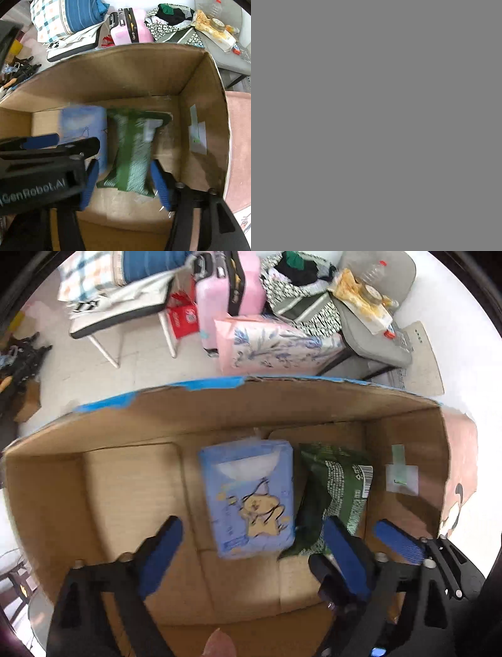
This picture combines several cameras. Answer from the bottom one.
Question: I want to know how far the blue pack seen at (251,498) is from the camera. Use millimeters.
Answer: around 149mm

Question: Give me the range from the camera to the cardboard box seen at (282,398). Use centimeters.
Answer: around 8.8cm

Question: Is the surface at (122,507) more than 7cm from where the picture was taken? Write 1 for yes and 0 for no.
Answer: 1

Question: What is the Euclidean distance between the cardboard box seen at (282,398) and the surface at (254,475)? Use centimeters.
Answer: around 7.2cm

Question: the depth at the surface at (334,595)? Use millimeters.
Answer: around 74mm

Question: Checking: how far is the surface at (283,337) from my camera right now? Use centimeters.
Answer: around 55.7cm

